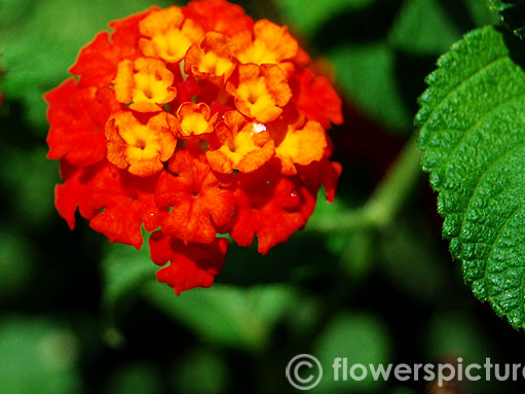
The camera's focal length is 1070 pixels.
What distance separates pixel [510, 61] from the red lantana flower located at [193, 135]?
45 millimeters.
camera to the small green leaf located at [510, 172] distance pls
135 millimeters.
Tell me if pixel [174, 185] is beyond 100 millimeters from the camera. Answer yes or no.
Yes.
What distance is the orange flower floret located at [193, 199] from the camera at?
129 millimeters.
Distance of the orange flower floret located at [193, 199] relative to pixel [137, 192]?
8 millimeters.
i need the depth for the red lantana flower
128 millimeters.
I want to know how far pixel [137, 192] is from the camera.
131 millimeters.
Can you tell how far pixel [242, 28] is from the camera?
141 millimeters.
